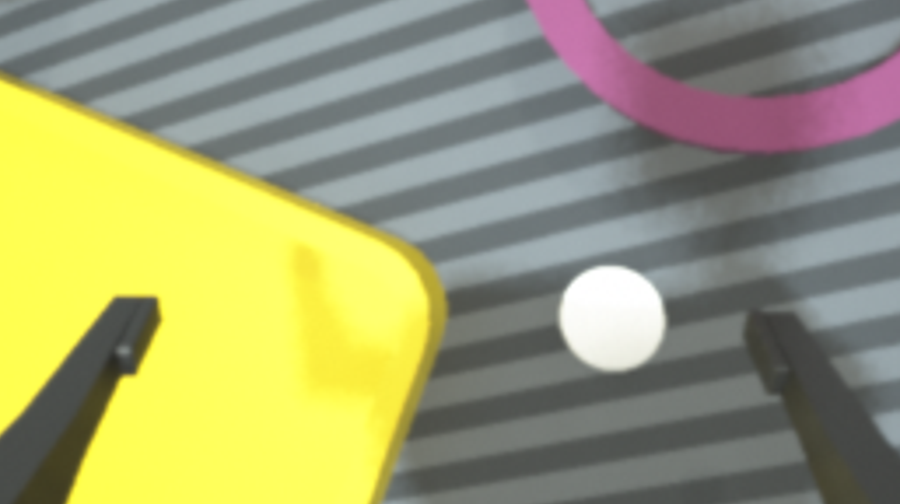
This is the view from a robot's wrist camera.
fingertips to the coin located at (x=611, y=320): 3 centimeters right, then 3 centimeters down, then 4 centimeters forward
